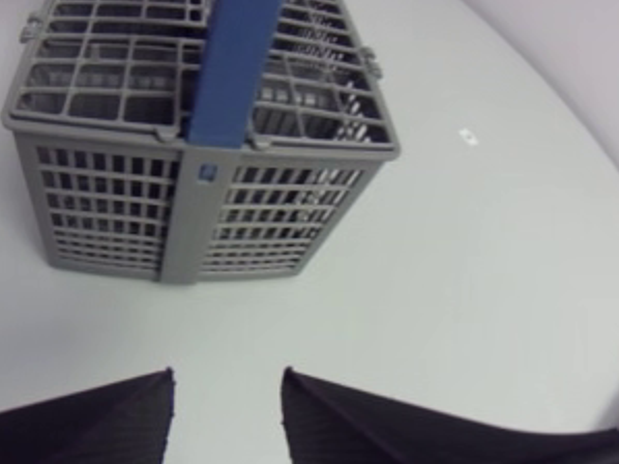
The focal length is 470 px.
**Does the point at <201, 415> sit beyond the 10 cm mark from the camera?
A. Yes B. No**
A

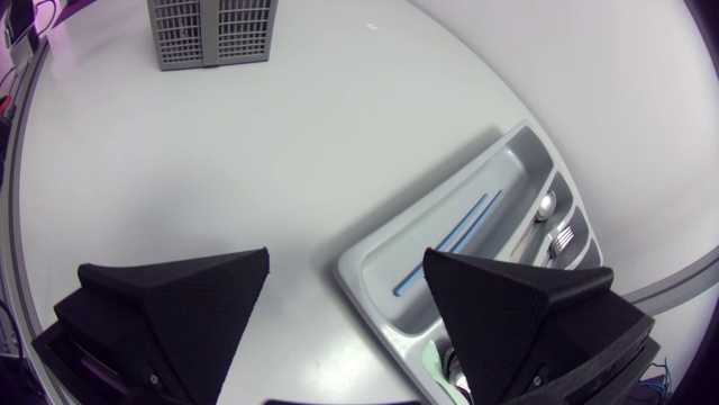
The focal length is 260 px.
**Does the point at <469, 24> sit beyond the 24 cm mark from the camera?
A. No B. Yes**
B

